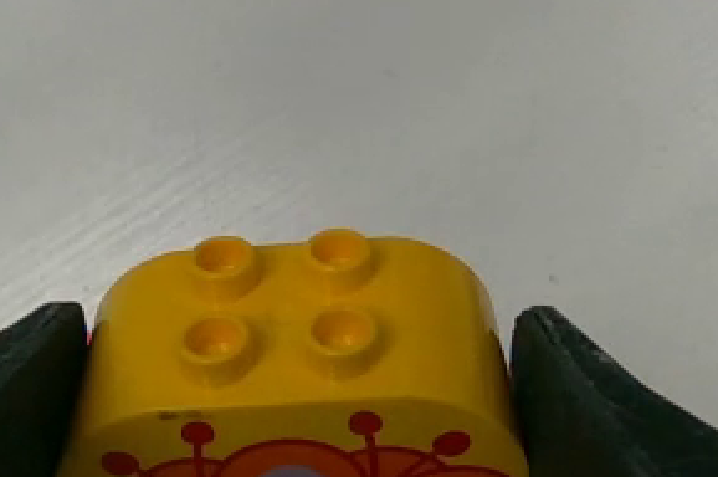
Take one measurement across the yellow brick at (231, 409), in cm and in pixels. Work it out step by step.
Real size: about 5.5 cm
Edge pixels: (75, 420), (506, 392)
Size in the image = sqrt((506 - 75)^2 + (420 - 392)^2) = 432 px
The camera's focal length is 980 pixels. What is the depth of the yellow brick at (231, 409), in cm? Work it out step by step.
Distance from the camera = focal length * real size / size in the image = 980 * 5.5 / 432 = 12.5 cm
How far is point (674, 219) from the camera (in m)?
0.32
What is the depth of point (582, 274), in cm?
31.8
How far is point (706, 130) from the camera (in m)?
0.32
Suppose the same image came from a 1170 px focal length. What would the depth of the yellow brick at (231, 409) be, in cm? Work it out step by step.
Distance from the camera = focal length * real size / size in the image = 1170 * 5.5 / 432 = 14.9 cm
